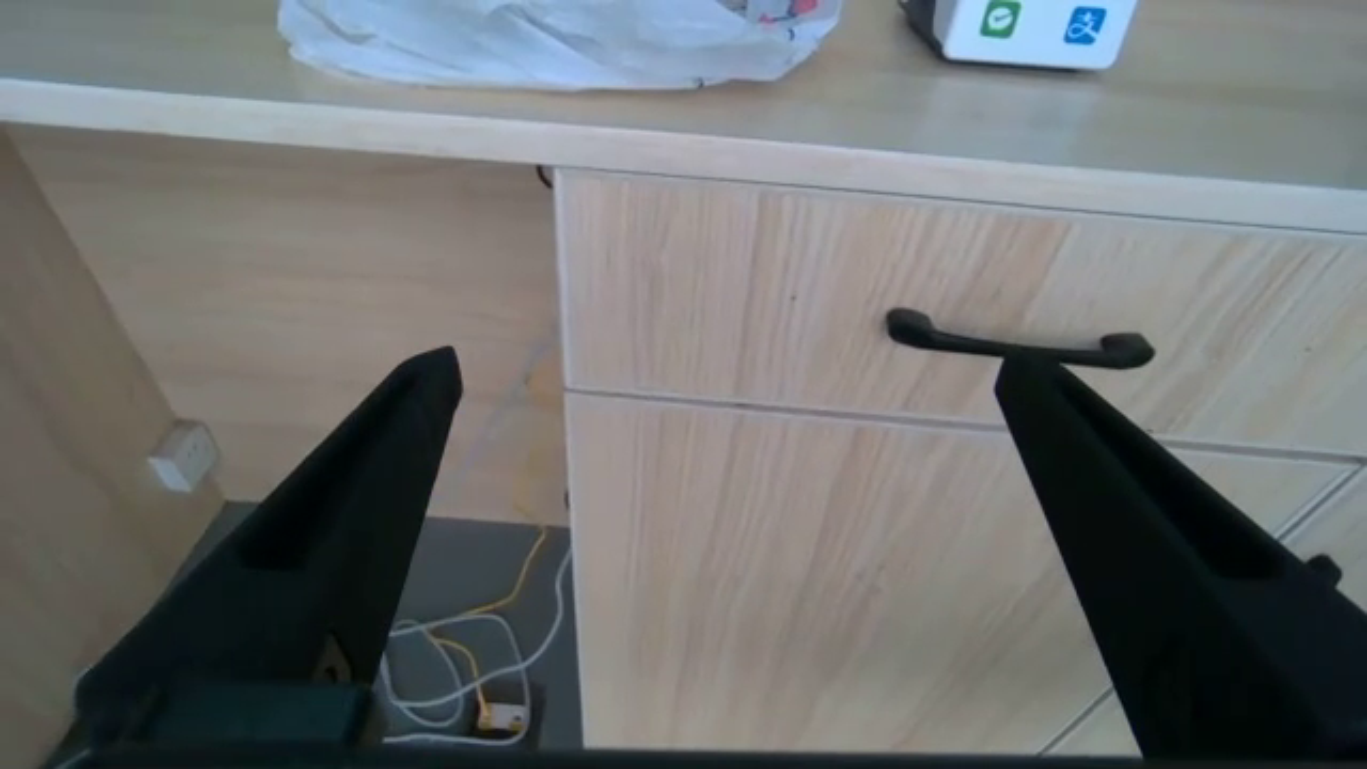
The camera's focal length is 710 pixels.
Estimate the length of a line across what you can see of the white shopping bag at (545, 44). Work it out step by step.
Real size ~ 22.4 cm
Edges: (291, 44), (819, 44)
Size in the image = 819 - 291 = 528 px
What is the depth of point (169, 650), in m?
0.068
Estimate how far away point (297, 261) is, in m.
0.948
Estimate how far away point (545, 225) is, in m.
0.884
